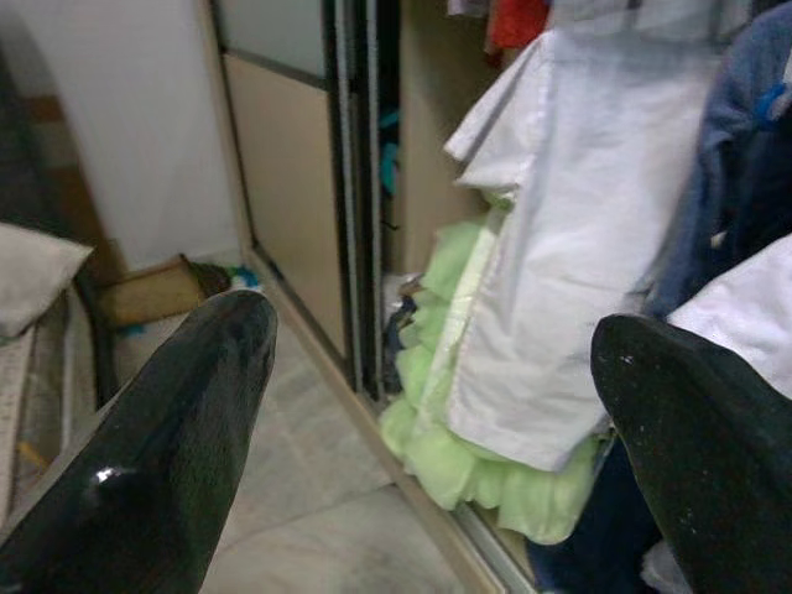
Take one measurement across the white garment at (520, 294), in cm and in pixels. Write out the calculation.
True size ≈ 47.6 cm
Opposite edges: (470, 441), (610, 36)
Size in the image = √((610 - 470)² + (441 - 36)²) = 429 px
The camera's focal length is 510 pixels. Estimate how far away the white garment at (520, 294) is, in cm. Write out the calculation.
Distance = focal length × true size / size in the image = 510 × 47.6 / 429 = 56.6 cm
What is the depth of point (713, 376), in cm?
7.1
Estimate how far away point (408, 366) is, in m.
0.80
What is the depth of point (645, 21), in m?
0.47
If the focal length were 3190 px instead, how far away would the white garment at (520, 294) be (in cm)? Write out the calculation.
Distance = focal length × true size / size in the image = 3190 × 47.6 / 429 = 353.9 cm
